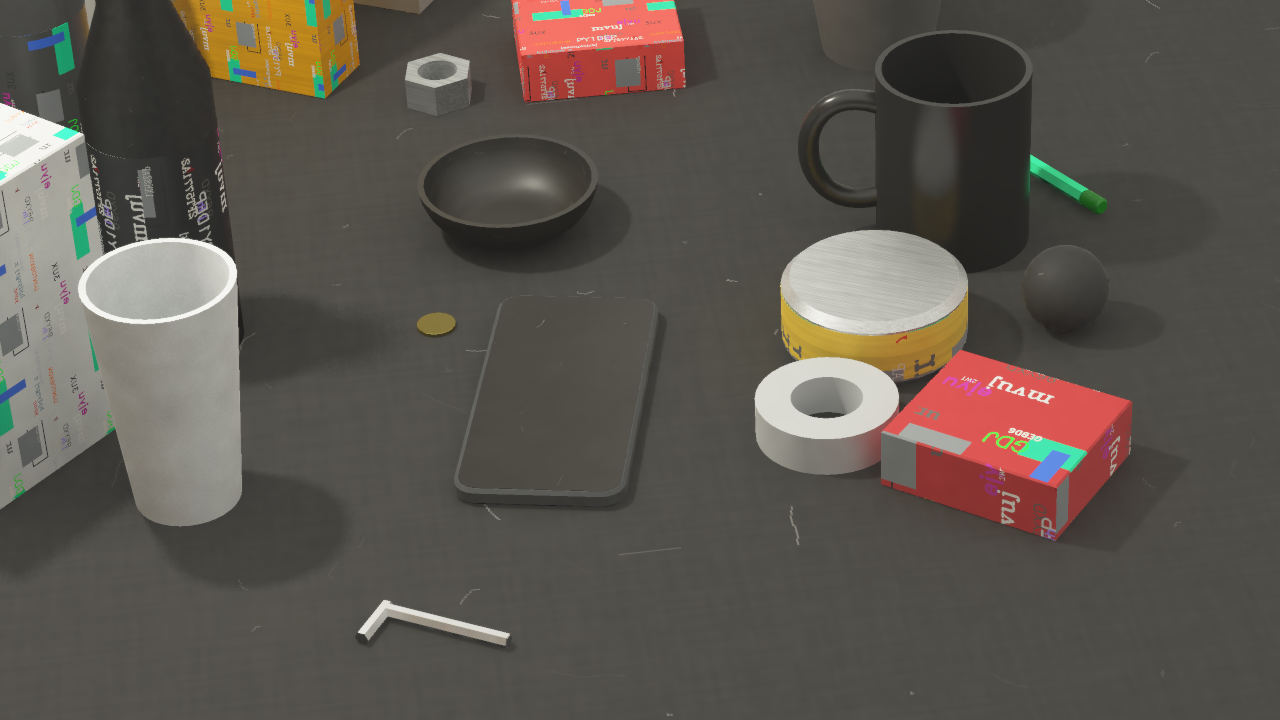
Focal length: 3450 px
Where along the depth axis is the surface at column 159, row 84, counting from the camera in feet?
4.9

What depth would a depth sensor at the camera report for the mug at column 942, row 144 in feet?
5.2

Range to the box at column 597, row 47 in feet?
5.8

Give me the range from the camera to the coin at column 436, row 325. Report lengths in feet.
5.3

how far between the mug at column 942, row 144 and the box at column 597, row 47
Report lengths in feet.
0.8

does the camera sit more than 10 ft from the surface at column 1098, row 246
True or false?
false

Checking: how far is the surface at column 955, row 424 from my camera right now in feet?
4.8

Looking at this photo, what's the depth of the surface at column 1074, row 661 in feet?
4.5

